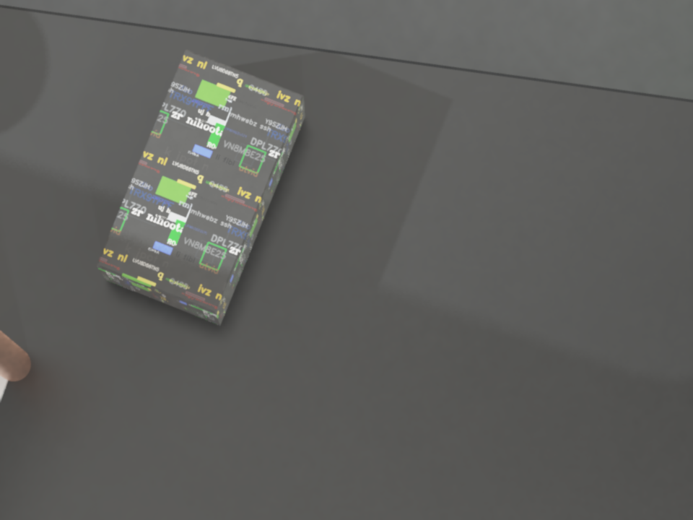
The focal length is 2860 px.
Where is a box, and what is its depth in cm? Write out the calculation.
Position in the image: (202, 187)
Edge pixels: (156, 299), (248, 74)
Size in the image = √((248 − 156)² + (299 − 74)²) = 243 px
Physical size ≈ 13.5 cm
Depth = focal length × physical size ÷ size in the image = 2860 × 13.5 ÷ 243 = 158.9 cm
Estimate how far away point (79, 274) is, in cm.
162.3
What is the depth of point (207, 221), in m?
1.557
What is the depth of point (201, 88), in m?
1.566
